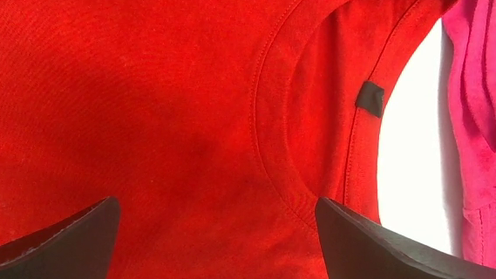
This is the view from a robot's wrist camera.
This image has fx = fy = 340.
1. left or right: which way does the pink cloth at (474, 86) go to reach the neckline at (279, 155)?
left
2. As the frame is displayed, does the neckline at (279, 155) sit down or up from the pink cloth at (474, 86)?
down
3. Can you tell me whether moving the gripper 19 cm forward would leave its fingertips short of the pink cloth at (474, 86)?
no
